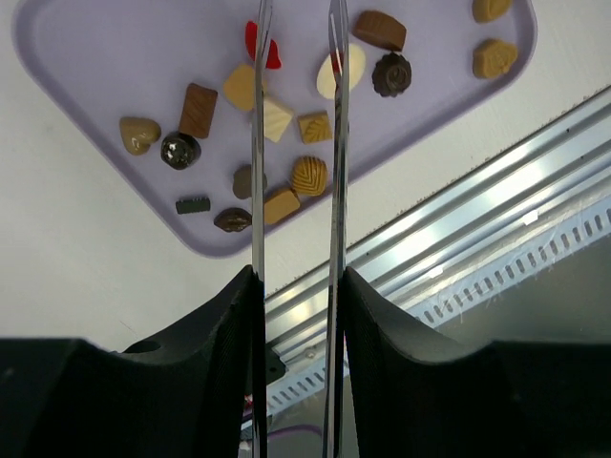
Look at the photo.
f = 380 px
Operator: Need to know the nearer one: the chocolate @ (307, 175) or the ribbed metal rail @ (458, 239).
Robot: the chocolate
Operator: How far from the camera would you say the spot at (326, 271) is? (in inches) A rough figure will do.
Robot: around 14 in
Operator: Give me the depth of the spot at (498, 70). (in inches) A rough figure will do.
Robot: around 10 in
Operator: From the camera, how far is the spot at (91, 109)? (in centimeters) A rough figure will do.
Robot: around 27 cm
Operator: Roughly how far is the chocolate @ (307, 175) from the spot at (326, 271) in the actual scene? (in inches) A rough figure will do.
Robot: around 4 in
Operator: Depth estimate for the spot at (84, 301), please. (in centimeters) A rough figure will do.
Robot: around 34 cm
